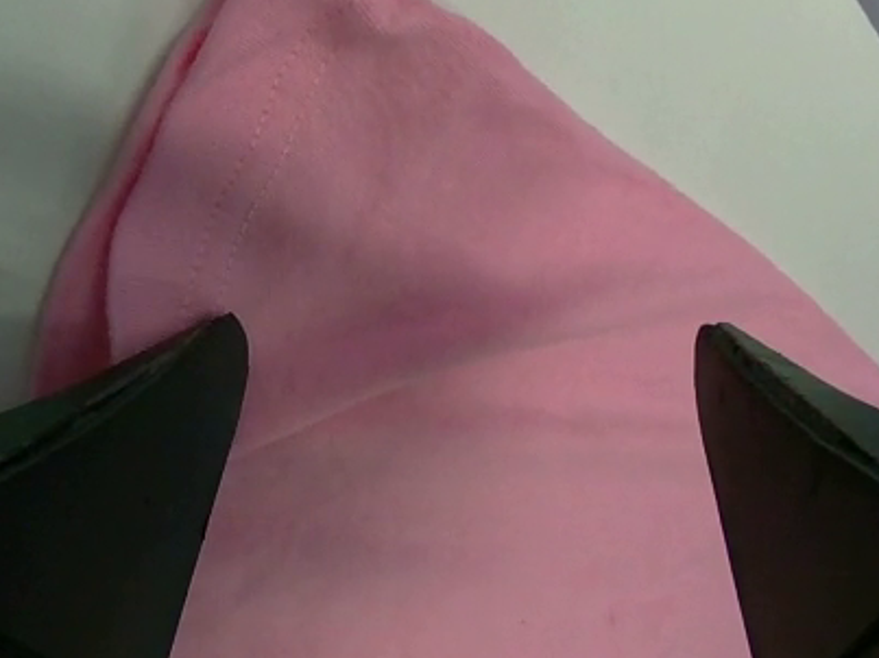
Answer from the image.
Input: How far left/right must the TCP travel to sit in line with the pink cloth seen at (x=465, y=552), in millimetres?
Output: left 2 mm
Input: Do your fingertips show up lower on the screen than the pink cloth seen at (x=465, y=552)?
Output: no
